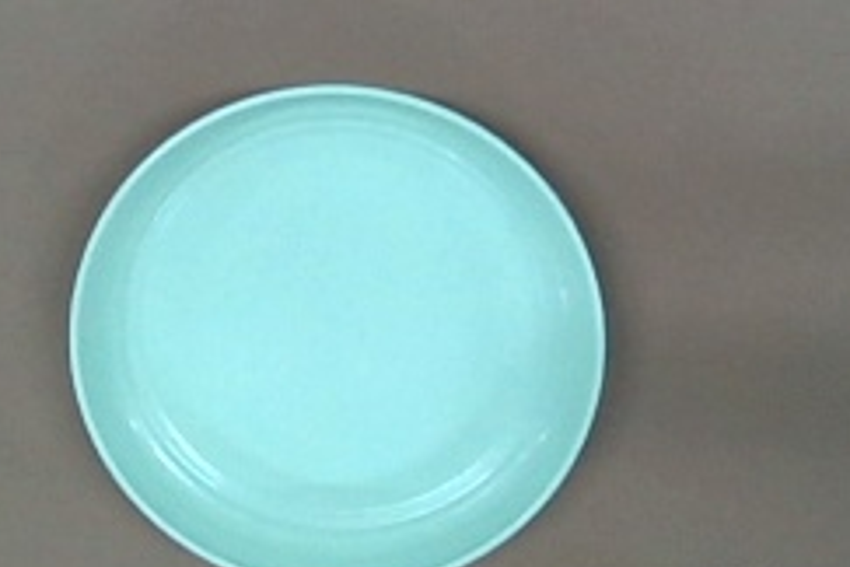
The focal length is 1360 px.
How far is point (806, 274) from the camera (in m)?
0.52
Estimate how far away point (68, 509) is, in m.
0.54
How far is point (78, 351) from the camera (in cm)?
50.0
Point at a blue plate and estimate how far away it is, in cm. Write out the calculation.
Position in the image: (334, 299)
Edges: (71, 339), (603, 339)
Size in the image = 603 - 71 = 532 px
Real size ≈ 19.7 cm
Distance = focal length × real size / size in the image = 1360 × 19.7 / 532 = 50.4 cm
